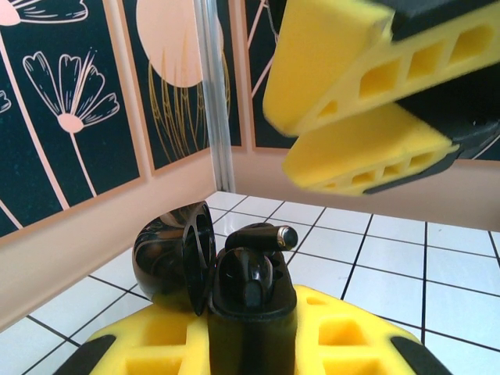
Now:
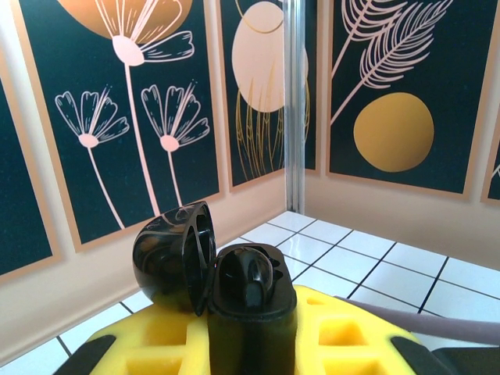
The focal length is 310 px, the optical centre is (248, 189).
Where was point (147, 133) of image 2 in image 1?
[38, 111]
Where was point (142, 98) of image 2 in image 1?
[25, 68]
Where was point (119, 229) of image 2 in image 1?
[15, 229]
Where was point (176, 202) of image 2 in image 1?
[88, 192]
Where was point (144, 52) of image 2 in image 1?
[18, 9]
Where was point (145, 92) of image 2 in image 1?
[28, 60]
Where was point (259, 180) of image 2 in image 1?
[184, 160]
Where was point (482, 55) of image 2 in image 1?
hidden
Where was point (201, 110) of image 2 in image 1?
[107, 84]
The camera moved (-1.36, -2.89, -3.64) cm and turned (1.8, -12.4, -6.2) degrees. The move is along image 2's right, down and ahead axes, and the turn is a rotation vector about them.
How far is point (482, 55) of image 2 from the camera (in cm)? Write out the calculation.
Match in image 1: hidden, so can't triangulate
Depth ≈ 55.7 cm
